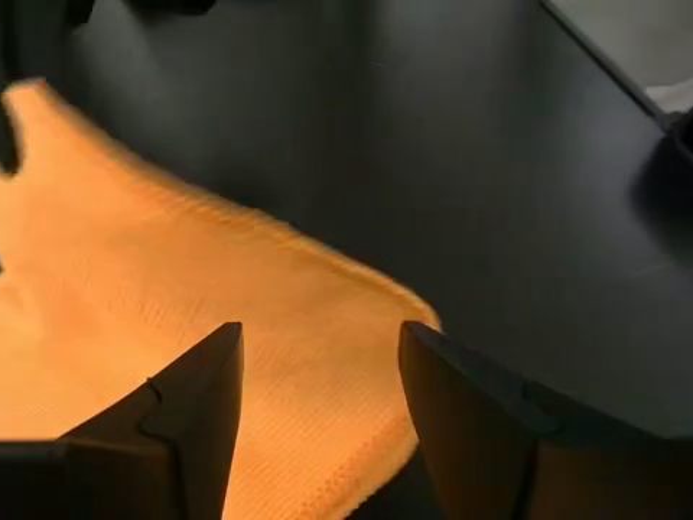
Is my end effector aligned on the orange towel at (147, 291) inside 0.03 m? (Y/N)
N
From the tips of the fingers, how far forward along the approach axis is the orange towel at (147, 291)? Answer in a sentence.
In the gripper's forward direction, the gap from the tips to the orange towel at (147, 291) measures 0.069 m.
